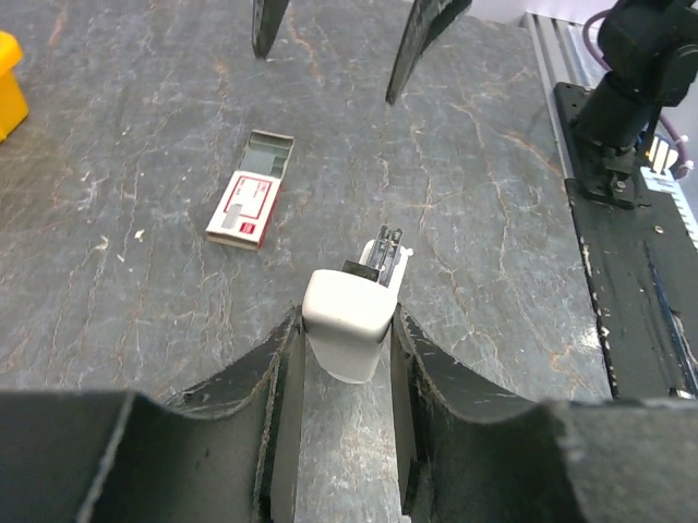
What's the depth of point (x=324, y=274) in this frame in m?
0.131 m
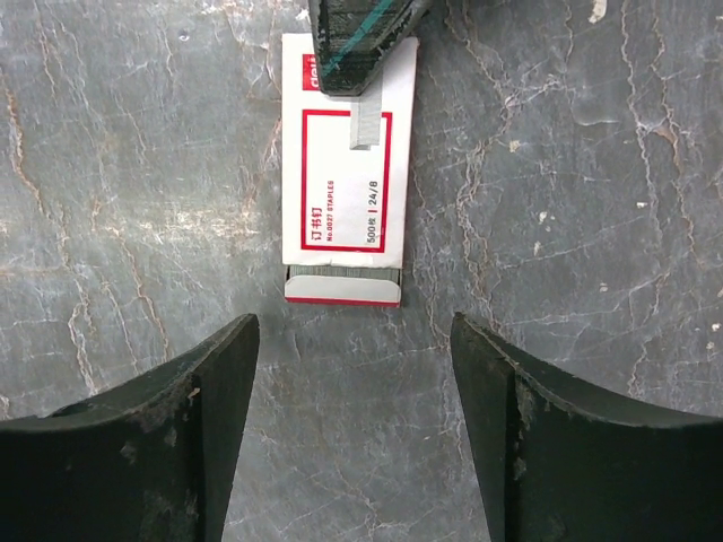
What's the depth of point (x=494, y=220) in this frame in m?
0.149 m
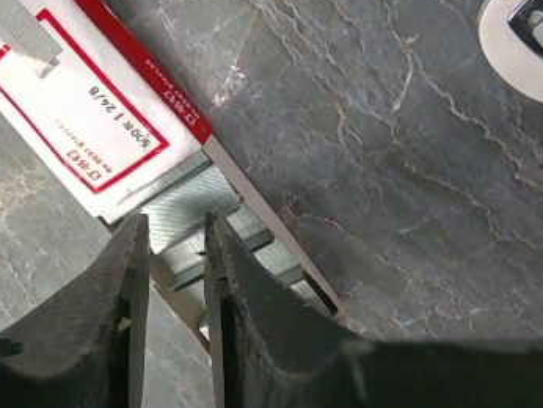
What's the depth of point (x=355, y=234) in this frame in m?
0.159 m
